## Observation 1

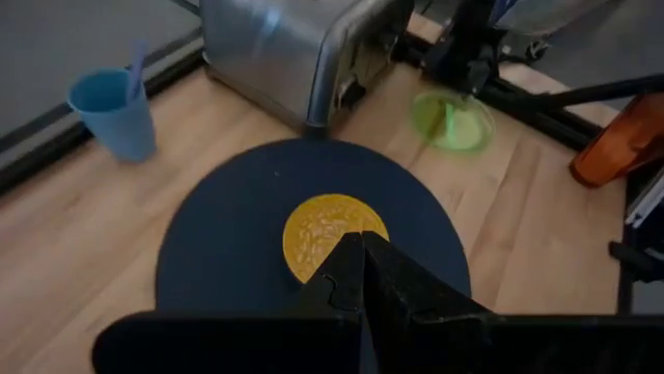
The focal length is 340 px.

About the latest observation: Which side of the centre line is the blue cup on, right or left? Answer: Left
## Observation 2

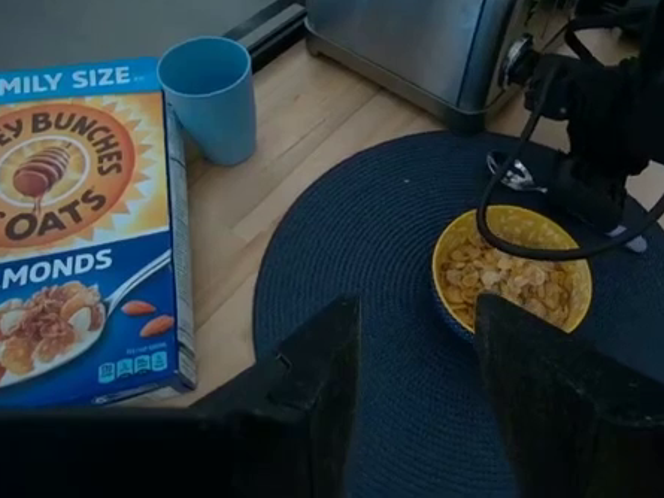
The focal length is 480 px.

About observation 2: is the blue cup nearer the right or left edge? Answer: Left
